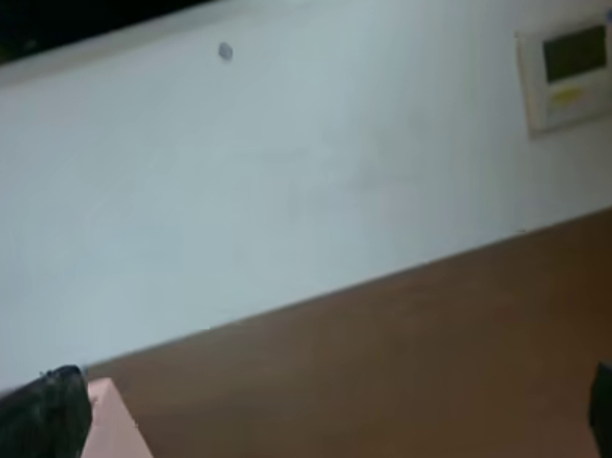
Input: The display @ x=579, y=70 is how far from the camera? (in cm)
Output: 58.2 centimetres
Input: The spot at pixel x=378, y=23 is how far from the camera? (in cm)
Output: 56.4 centimetres
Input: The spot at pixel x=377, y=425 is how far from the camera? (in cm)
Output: 42.7 centimetres
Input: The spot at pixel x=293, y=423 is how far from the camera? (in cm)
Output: 45.9 centimetres
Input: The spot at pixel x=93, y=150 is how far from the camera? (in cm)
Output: 59.3 centimetres
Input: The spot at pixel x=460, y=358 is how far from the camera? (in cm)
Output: 47.1 centimetres
